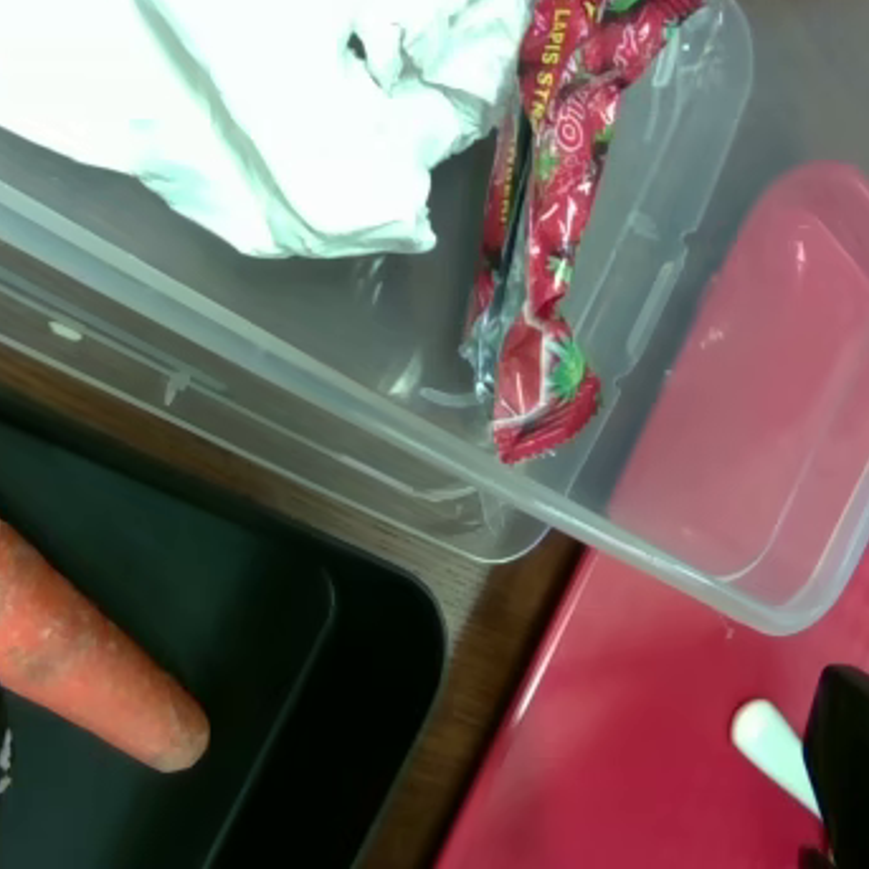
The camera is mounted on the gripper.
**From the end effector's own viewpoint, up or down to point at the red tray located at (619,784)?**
down

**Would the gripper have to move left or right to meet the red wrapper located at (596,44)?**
right

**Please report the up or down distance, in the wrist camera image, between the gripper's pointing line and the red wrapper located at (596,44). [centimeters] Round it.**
7 cm up

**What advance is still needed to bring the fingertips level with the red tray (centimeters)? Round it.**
14 cm

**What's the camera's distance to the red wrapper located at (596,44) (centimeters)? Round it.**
19 cm

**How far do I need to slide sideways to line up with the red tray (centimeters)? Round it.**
7 cm right

